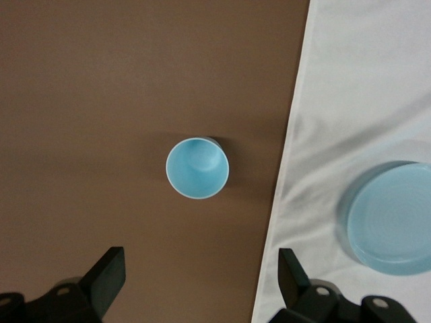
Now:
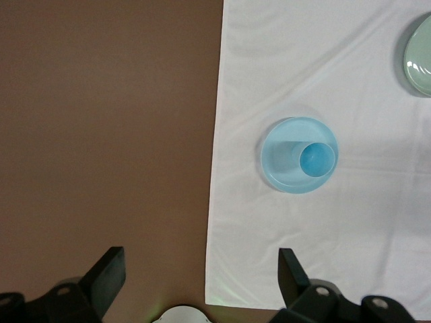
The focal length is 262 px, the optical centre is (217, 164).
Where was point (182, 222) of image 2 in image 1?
[218, 296]
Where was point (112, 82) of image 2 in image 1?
[127, 93]
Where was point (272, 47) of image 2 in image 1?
[387, 49]
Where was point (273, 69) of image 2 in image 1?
[383, 85]
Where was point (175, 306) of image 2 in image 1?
out of view
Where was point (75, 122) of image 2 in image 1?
[71, 151]
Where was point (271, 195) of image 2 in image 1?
[352, 270]
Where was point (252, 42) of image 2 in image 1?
[355, 39]
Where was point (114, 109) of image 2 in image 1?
[128, 134]
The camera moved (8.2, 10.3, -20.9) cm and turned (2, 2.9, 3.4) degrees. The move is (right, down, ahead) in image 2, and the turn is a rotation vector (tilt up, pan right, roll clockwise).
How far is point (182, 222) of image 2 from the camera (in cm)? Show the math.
Match in image 1: (218, 296)
Lens distortion: small
With the camera's turn undone = (218, 296) rotated by (-2, -2.9, -3.4) degrees = (213, 308)
Disparity in y = 308 - 222 = 86 px
Pixels from centre = 308 - 164 = 144 px
Depth = (focal length · move down - pixels from centre · move ahead) / disparity = (262 · 10.3 - 144 · (-20.9)) / 86 = (2698.6 - (-3009.6)) / 86 = 5708.2 / 86 = 66.4 cm
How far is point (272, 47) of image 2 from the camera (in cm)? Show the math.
Match in image 1: (387, 49)
Lens distortion: small
With the camera's turn undone = (387, 49) rotated by (-2, -2.9, -3.4) degrees = (360, 54)
Disparity in x = 360 - 272 = 88 px
Pixels from centre = 360 - 217 = 143 px
Depth = (focal length · move right - pixels from centre · move ahead) / disparity = (262 · 8.2 - 143 · (-20.9)) / 88 = (2148.4 - (-2988.7)) / 88 = 5137.1 / 88 = 58.4 cm
